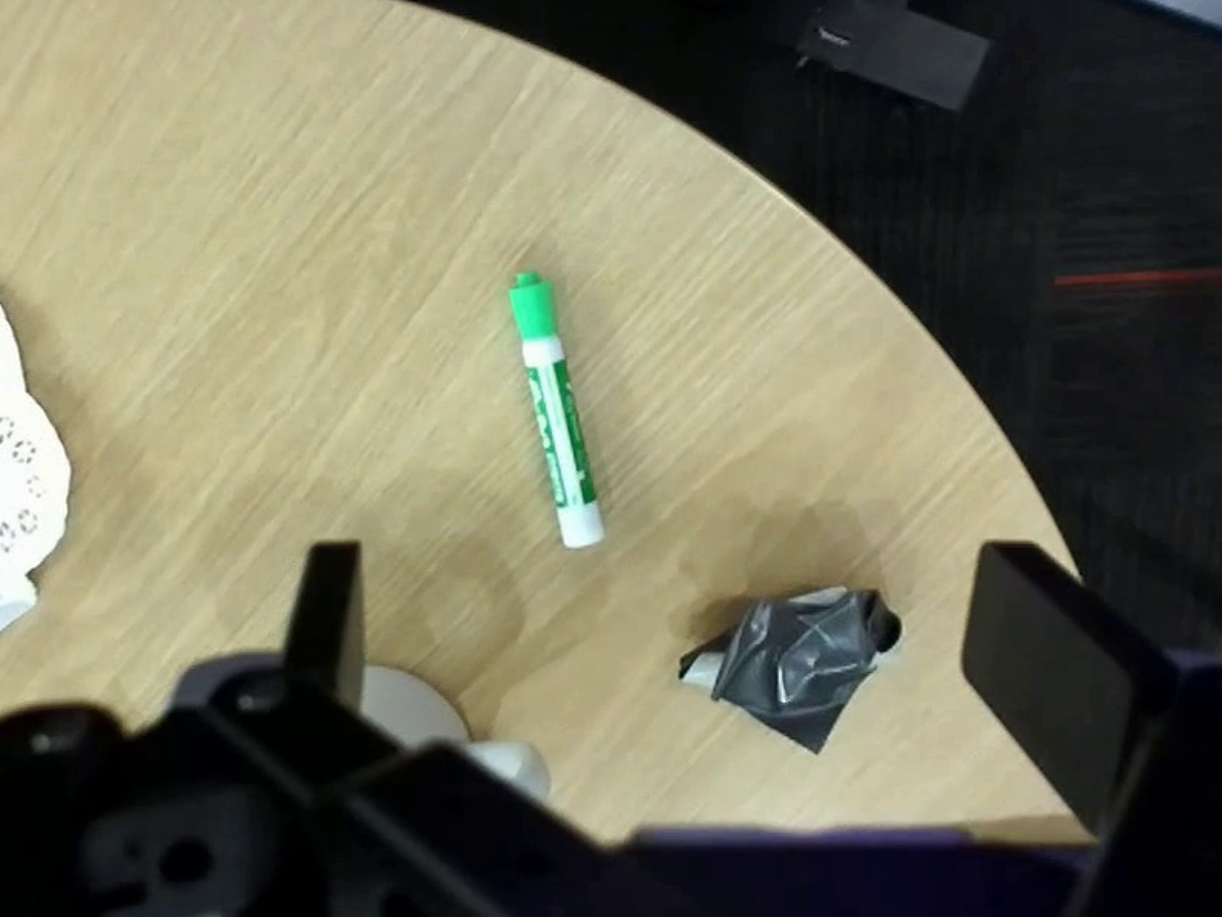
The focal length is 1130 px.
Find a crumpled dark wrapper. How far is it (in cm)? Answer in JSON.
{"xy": [793, 655], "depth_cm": 48.6}
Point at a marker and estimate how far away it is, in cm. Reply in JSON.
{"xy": [557, 416], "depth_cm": 47.1}
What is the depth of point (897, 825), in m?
0.528
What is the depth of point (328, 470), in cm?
50.8
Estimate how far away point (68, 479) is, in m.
0.516
